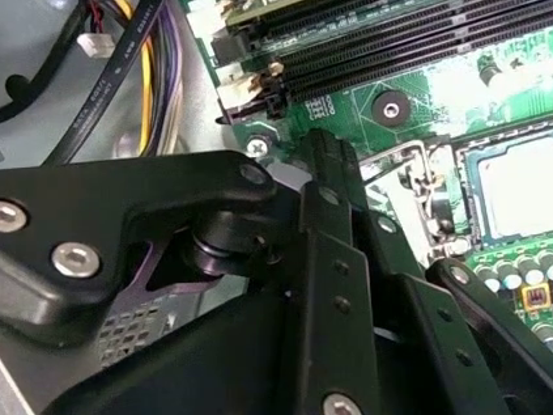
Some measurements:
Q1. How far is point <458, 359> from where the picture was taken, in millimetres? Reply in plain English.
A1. Point <458, 359> is at a depth of 83 mm.

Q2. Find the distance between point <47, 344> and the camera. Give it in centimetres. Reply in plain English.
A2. Point <47, 344> sits 7.1 cm from the camera.

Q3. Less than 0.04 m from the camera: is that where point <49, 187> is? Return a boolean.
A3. False

